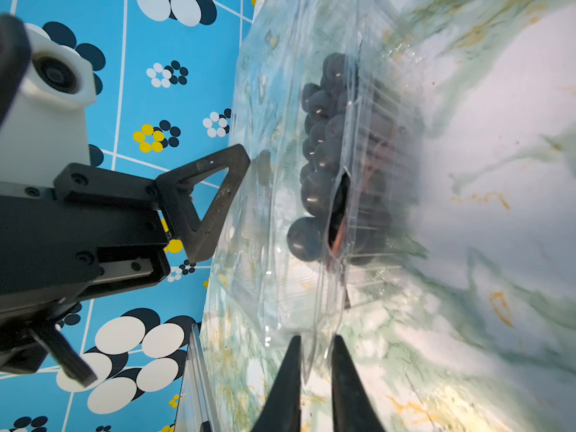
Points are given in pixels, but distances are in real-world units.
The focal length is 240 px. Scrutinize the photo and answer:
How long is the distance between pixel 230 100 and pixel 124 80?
6.77 inches

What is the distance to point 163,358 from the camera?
576 millimetres

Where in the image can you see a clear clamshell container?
(287,292)

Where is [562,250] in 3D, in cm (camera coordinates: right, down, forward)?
(9.4, 1.1, 7.4)

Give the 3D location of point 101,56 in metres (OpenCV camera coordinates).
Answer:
(-0.288, -0.232, 0.400)

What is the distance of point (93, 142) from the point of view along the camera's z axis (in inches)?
16.67

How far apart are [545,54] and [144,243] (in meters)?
0.218

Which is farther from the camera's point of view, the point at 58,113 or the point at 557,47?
the point at 58,113

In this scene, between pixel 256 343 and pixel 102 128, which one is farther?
pixel 102 128

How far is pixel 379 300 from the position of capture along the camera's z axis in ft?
0.444

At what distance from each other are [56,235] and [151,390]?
61.3 centimetres

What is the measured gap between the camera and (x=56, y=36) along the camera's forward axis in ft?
1.232

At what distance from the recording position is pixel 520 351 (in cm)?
8.1

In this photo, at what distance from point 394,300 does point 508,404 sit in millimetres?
55

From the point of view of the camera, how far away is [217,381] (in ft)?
1.226

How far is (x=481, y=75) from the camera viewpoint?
10.0cm

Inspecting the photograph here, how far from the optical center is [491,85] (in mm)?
96

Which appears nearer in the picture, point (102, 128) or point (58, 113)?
point (58, 113)
